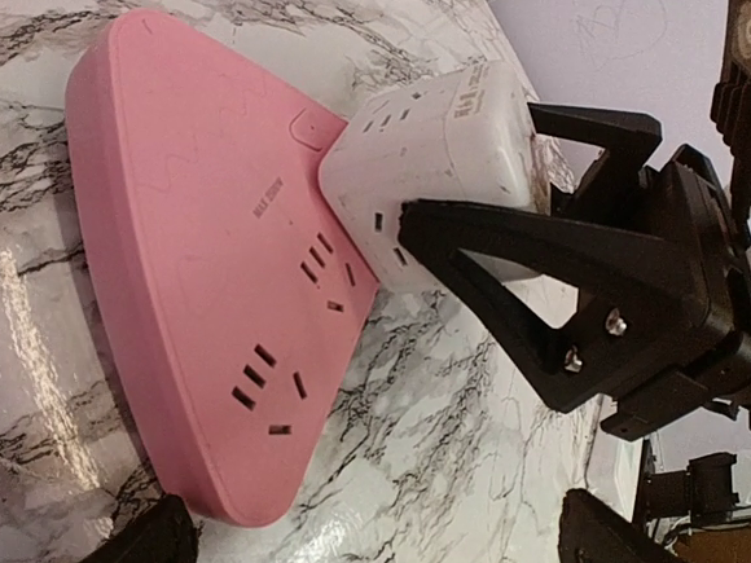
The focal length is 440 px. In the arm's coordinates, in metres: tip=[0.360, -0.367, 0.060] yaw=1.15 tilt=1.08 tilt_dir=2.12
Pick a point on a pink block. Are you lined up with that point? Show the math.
Pink block: pixel (236, 290)
Going straight down, the gripper lands at: (259, 505)
Error right in the image ≈ -0.031 m
Error up in the image ≈ 0.055 m
Image right, in the arm's axes = (cos(yaw), sin(yaw)) = (cos(1.15), sin(1.15)) = (0.408, 0.913)
Image up, in the arm's axes = (-sin(yaw), cos(yaw)) = (-0.913, 0.408)
Move = error right × image right + error up × image up = -0.031 × (0.408, 0.913) + 0.055 × (-0.913, 0.408) = (-0.063, -0.006) m
Goal = tip + move = (0.360, -0.367) + (-0.063, -0.006) = (0.297, -0.373) m
Distance to move = √((-0.063)² + (-0.006)²) = 0.063 m
Lined up (within 0.02 m)? 0.063 ≥ 0.02, so no
